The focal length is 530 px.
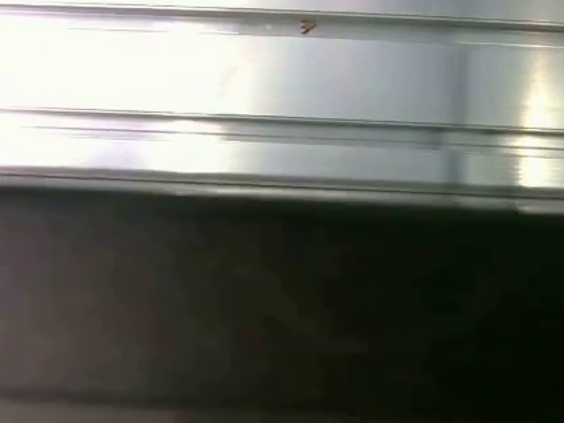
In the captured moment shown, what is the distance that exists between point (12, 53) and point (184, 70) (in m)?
0.069

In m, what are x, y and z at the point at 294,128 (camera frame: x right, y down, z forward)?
(0.005, -0.033, 0.211)

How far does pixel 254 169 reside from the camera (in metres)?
0.210

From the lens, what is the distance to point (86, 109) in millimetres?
218

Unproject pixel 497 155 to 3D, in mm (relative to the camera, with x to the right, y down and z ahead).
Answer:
(85, -22, 202)

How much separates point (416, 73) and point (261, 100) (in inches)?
2.47

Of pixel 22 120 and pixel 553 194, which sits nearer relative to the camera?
pixel 553 194

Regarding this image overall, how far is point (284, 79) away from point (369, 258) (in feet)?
0.260

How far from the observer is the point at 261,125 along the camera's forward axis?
8.37 inches

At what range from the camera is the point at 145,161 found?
215 millimetres

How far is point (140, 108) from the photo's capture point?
21.6 cm

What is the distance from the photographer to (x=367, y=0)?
20.4 centimetres

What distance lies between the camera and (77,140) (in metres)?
0.218

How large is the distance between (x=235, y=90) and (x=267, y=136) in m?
0.022

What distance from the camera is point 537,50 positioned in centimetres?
20.1

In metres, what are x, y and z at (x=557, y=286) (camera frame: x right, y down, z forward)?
(0.096, 0.026, 0.178)

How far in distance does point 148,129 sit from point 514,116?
0.146 metres

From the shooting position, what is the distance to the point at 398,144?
0.207 m

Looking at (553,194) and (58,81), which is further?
(58,81)

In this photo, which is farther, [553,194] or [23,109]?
[23,109]

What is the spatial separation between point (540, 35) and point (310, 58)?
0.091 m
